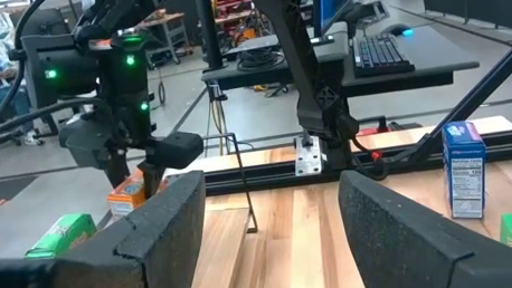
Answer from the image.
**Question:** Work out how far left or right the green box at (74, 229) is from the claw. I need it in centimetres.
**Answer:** 20.3 cm to the left

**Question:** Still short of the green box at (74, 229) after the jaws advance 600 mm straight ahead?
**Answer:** no

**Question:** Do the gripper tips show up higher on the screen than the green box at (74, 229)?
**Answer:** yes

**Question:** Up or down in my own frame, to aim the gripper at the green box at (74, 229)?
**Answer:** down

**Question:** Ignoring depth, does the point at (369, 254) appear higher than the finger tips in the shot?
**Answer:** no

